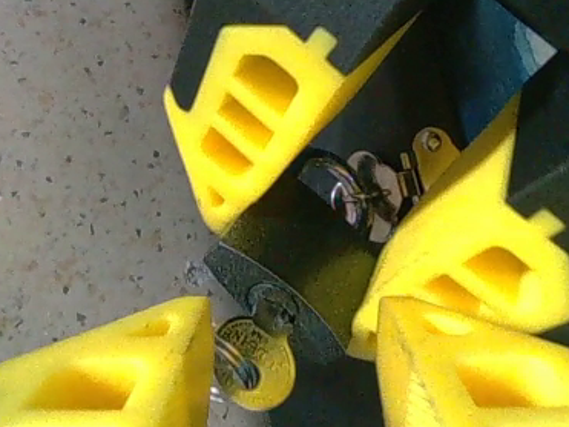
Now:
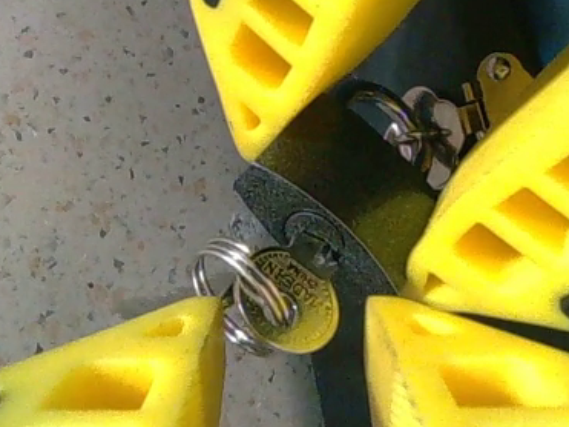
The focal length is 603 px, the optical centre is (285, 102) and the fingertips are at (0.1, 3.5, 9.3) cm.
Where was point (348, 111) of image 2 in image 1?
[300, 183]
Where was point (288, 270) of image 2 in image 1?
[252, 336]
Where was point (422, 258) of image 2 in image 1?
[364, 319]
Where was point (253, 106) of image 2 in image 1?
[219, 189]
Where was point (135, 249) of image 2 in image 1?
[97, 302]
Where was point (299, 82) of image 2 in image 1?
[260, 176]
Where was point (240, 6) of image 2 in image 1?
[209, 114]
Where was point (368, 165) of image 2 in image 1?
[318, 236]
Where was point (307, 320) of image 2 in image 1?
[268, 380]
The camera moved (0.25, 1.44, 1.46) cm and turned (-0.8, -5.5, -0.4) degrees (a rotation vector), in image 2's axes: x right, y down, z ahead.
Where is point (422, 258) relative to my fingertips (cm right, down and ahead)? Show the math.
In image 1: (364, 319)
Lens distortion: small
Without the rotation = (364, 319) rotated by (0.8, 5.5, 0.4) degrees = (422, 314)
Parallax in y = 314 - 258 = 56 px
Pixels from centre = 314 - 102 = 212 px
Depth = (focal length × move down - pixels from centre × move ahead) / parallax = (603 × 1.44 - 212 × 1.46) / 56 = (868.32 - 309.52) / 56 = 558.8 / 56 = 10.0 cm
Right of the camera = (x - centre x) × depth / focal length = (422 - 285) × 10.0 / 603 = 2.3 cm
Down from the camera = (y - centre y) × depth / focal length = (258 - 102) × 10.0 / 603 = 2.6 cm
From the fingertips = (right, down, depth) - fingertips = (2.3, 2.6, 10.0) - (0.1, 3.5, 9.3) = (2.2, -0.9, 0.7) cm
Would the fingertips close on that exact spot? maybe
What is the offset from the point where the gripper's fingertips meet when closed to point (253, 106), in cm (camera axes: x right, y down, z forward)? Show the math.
In image 1: (219, 189)
Lens distortion: small
Without the rotation = (219, 189) rotated by (0.8, 5.5, 0.4) degrees = (277, 180)
Parallax in y = 180 - 106 = 74 px
Pixels from centre = 180 - 102 = 78 px
Depth = (focal length × move down - pixels from centre × move ahead) / parallax = (603 × 1.44 - 78 × 1.46) / 74 = (868.32 - 113.88) / 74 = 754.44 / 74 = 10.2 cm
Right of the camera = (x - centre x) × depth / focal length = (253 - 285) × 10.2 / 603 = -0.5 cm
Down from the camera = (y - centre y) × depth / focal length = (106 - 102) × 10.2 / 603 = 0.1 cm
From the fingertips = (right, down, depth) - fingertips = (-0.5, 0.1, 10.2) - (0.1, 3.5, 9.3) = (-0.6, -3.4, 0.9) cm
Would the fingertips close on that exact spot? no
